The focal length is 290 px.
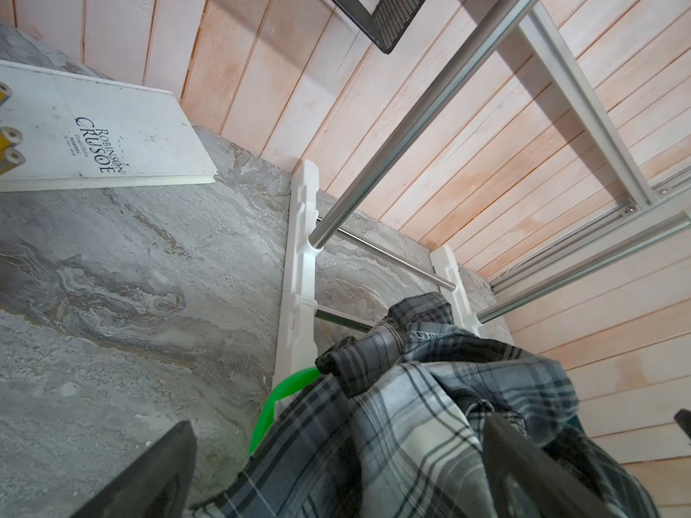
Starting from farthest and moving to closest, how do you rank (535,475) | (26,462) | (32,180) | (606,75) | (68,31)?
1. (606,75)
2. (68,31)
3. (32,180)
4. (26,462)
5. (535,475)

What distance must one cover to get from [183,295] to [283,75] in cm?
32.8

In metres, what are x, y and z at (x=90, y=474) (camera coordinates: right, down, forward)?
(-0.180, 0.142, 0.196)

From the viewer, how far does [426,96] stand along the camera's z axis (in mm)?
243

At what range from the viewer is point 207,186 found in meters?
0.393

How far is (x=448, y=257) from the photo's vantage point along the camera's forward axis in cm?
63.5

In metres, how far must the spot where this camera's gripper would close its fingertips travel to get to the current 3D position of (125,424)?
0.224

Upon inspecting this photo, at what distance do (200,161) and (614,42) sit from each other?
0.619 meters

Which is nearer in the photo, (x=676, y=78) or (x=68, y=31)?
(x=68, y=31)

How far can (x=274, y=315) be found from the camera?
1.151 ft

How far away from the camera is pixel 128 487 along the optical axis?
0.208 ft

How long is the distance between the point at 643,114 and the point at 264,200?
26.46 inches

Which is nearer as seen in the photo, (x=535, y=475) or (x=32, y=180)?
(x=535, y=475)

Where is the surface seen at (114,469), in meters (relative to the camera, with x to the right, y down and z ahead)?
(-0.169, 0.144, 0.205)

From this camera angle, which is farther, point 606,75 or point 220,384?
point 606,75

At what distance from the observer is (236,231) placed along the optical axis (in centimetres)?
38.3

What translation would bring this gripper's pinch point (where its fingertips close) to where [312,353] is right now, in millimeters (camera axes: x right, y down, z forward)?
(-33, 42, 212)

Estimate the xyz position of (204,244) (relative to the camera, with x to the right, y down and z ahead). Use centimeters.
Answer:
(-17.0, -1.6, 34.4)

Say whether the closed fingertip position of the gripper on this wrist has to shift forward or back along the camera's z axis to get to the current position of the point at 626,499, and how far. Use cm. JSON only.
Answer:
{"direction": "forward", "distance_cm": 7.3}

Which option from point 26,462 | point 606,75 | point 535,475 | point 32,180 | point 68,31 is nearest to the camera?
point 535,475

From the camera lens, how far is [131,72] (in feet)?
1.324

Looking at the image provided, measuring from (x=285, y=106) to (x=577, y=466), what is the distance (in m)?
0.508

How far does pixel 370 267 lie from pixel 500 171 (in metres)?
0.331

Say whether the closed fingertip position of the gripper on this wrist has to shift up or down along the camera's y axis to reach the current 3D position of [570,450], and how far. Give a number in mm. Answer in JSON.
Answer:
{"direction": "down", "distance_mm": 67}

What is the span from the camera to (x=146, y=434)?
0.225 meters

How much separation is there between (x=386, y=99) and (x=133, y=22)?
0.353m

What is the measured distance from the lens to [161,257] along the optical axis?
1.004 ft
